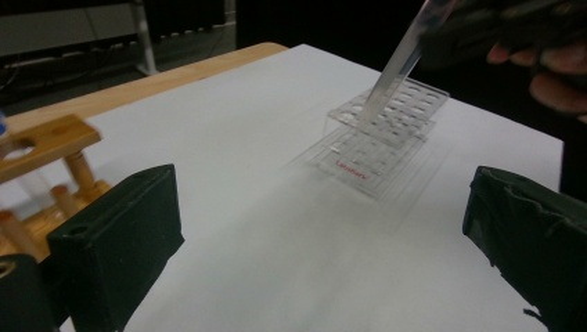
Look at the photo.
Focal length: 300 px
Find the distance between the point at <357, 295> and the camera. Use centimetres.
23.4 centimetres.
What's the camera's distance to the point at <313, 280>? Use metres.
0.240 metres.
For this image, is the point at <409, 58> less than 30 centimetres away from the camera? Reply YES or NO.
YES.
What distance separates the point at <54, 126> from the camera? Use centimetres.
21.6 centimetres.
